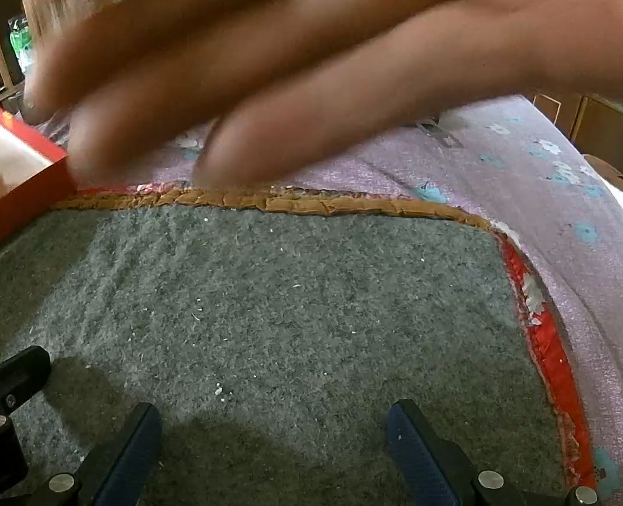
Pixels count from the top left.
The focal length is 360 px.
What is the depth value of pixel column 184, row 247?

Close to 17.2 centimeters.

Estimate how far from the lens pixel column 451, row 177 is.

Roughly 24.1 centimeters.

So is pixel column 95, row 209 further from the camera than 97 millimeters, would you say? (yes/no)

Yes

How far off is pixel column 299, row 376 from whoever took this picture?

Depth: 12.5 centimeters.

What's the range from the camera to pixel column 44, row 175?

18.3 centimeters.

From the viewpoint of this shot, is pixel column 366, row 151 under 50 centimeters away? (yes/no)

Yes

